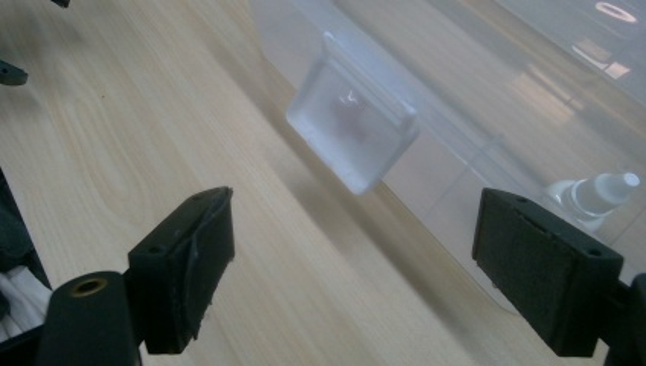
Question: What's the distance from my viewpoint to the small white bottle seen at <596, 195>? No need to be exact.
Answer: About 15 cm

Question: How much distance separates the camera from pixel <441, 136>? No need to be exact.
Answer: About 15 cm

Question: Find the depth of the latch seen at <351, 138>. No need to be exact.
Answer: About 18 cm

Question: depth of pixel <369, 199>
No need to be exact.
Answer: About 23 cm

Question: Which of these is closer to the viewer: pixel <526, 340> or pixel <108, 17>?
Answer: Pixel <526, 340>

Question: So how far away from us is pixel <556, 243> in this picture? No need to be exact.
Answer: About 7 cm

Question: Looking at this photo, what's the depth of pixel <308, 215>? No need to be exact.
Answer: About 22 cm

Question: please estimate depth for pixel <543, 84>
No need to be exact.
Answer: About 27 cm

